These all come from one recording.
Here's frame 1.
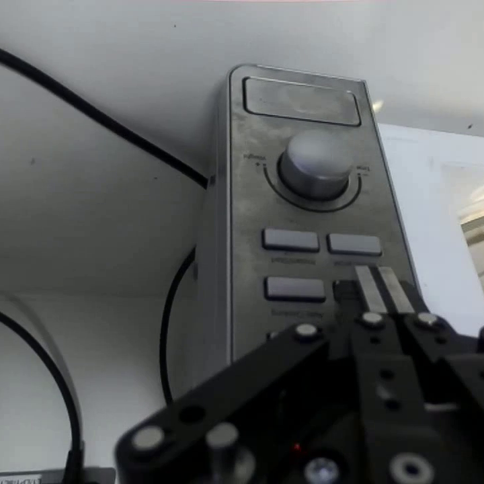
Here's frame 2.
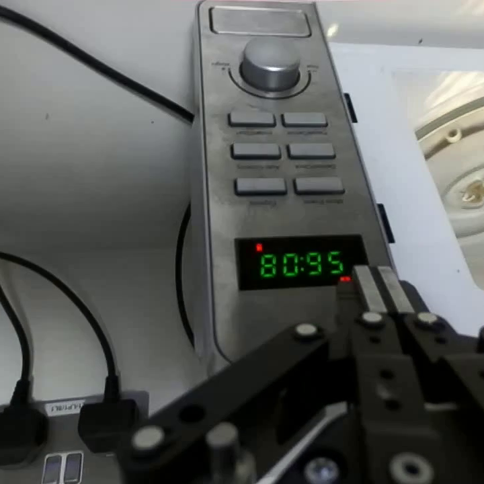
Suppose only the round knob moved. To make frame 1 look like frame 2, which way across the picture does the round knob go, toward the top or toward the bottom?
toward the top
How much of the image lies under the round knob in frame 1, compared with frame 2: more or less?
less
